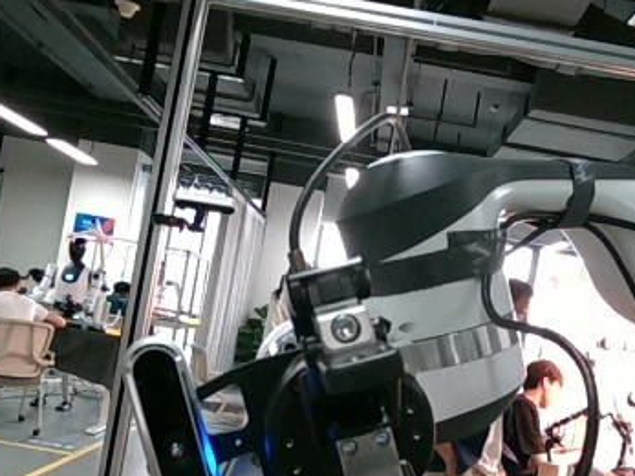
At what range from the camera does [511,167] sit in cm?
47.5

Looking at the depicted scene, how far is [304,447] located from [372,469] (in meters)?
0.031

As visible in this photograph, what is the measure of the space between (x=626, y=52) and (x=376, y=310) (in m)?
1.280

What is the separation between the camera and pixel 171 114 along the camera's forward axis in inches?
56.69

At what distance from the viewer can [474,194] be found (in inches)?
17.54

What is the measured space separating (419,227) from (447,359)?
0.082 meters

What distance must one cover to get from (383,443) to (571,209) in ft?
0.989

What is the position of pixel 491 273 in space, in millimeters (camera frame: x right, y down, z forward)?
(107, 22, 433)

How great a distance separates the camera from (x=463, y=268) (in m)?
0.427

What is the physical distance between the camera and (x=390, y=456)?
0.269 meters

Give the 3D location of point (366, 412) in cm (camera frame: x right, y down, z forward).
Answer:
(2.0, 7.0, 27.6)

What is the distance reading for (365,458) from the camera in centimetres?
27.0

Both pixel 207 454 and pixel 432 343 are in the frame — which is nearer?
pixel 207 454

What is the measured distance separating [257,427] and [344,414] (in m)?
0.041

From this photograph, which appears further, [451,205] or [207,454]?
[451,205]

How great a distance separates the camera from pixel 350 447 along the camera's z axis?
10.58 inches

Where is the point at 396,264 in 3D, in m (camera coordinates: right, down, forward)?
(0.048, 0.017, 0.430)

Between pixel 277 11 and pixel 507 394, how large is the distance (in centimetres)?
125.2

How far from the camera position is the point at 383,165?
1.549 feet

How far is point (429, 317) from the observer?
41.8 centimetres

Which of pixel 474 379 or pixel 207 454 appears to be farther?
pixel 474 379
